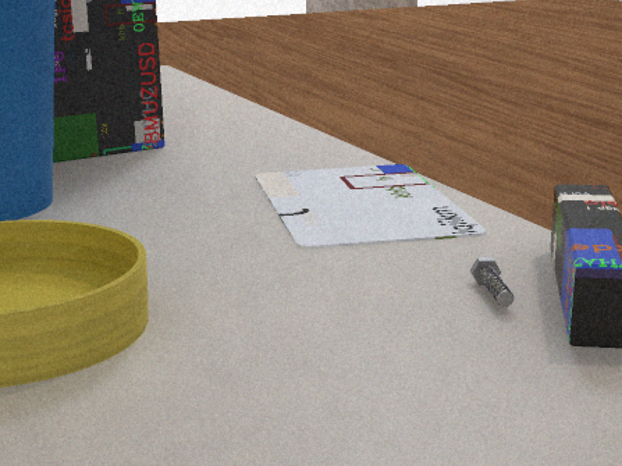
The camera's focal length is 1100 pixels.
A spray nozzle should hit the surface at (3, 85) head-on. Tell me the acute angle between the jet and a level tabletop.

About 6°

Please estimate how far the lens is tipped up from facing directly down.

About 73°

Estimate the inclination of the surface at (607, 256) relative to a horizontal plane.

About 0°

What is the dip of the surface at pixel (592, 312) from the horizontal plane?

About 90°

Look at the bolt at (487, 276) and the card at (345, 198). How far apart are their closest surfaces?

About 1.4 inches

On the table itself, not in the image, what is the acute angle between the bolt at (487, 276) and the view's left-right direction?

About 85°

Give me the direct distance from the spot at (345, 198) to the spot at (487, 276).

About 3.6 inches

